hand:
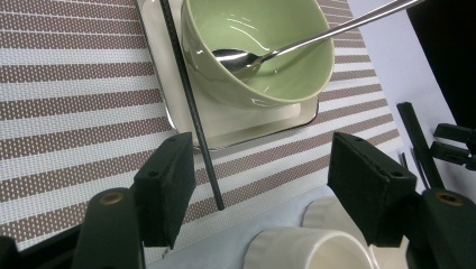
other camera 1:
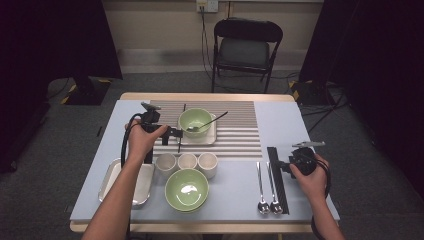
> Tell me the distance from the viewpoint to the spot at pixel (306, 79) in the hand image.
The image puts the spot at pixel (306, 79) in the hand image at a depth of 19.7 centimetres.
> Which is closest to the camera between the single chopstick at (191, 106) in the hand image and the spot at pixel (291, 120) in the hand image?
Comparing the single chopstick at (191, 106) in the hand image with the spot at pixel (291, 120) in the hand image, the nearer to the camera is the single chopstick at (191, 106) in the hand image.
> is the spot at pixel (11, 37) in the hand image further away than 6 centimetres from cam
yes
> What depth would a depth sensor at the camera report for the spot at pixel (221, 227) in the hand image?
Measured from the camera, the spot at pixel (221, 227) in the hand image is 18.2 centimetres away.
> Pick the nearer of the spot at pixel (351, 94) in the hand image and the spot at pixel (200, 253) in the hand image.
Out of the spot at pixel (351, 94) in the hand image and the spot at pixel (200, 253) in the hand image, closest to the camera is the spot at pixel (200, 253) in the hand image.
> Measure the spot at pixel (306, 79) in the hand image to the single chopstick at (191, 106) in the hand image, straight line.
The real-world distance between the spot at pixel (306, 79) in the hand image and the single chopstick at (191, 106) in the hand image is approximately 9.5 centimetres.
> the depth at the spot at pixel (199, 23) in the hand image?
The camera sees the spot at pixel (199, 23) in the hand image at a depth of 19.5 centimetres.
